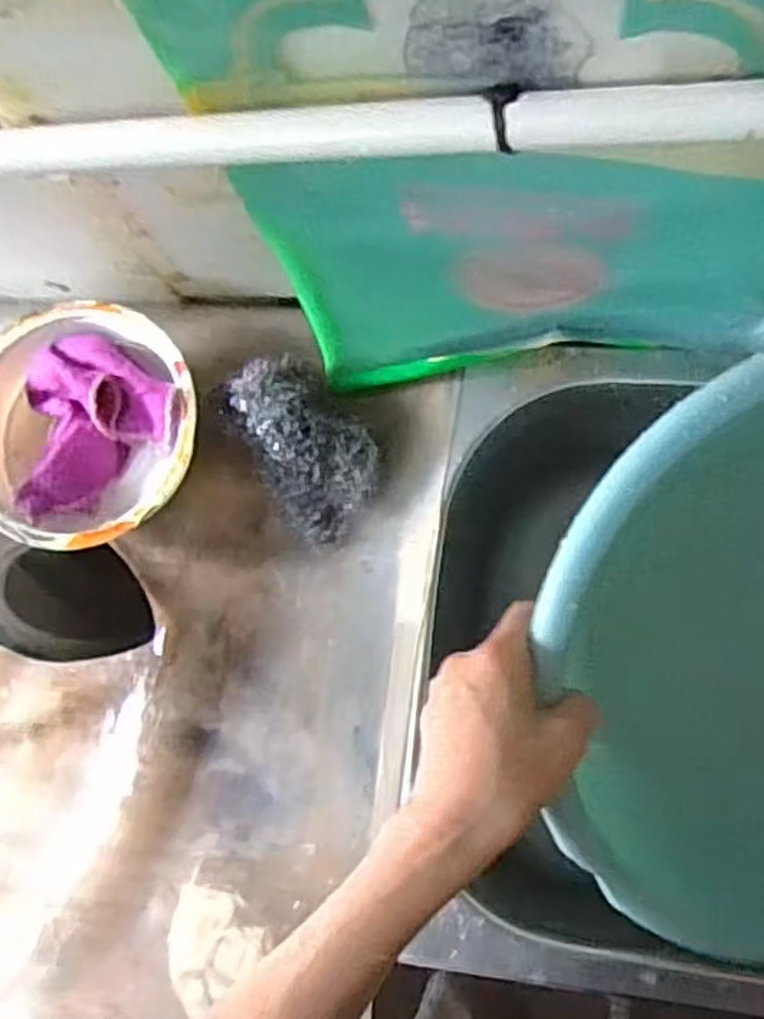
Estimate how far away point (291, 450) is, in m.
0.490
